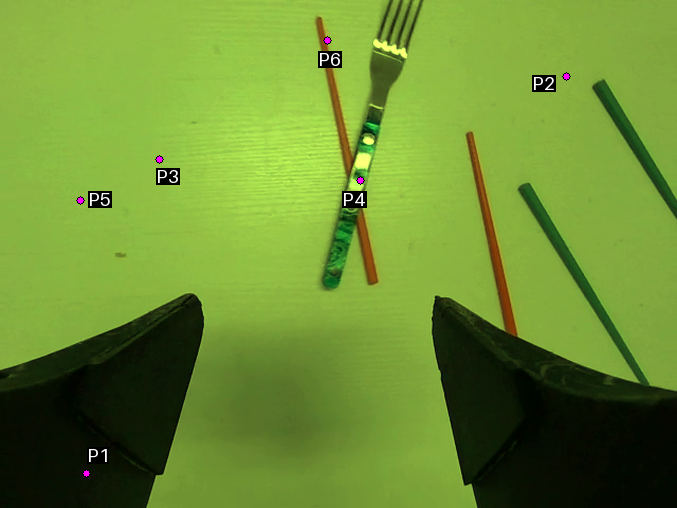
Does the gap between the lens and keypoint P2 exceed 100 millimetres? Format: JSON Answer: {"estimate": true}
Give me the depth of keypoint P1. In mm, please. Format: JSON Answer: {"estimate_mm": 81}
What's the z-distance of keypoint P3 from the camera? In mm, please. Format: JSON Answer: {"estimate_mm": 275}
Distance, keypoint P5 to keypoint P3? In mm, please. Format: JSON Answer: {"estimate_mm": 57}
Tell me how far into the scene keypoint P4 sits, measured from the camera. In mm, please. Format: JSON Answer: {"estimate_mm": 279}
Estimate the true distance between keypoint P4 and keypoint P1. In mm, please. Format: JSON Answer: {"estimate_mm": 230}
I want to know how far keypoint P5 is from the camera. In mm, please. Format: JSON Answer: {"estimate_mm": 271}
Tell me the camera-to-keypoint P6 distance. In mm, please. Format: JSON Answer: {"estimate_mm": 285}
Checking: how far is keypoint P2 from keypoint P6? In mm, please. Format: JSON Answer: {"estimate_mm": 179}
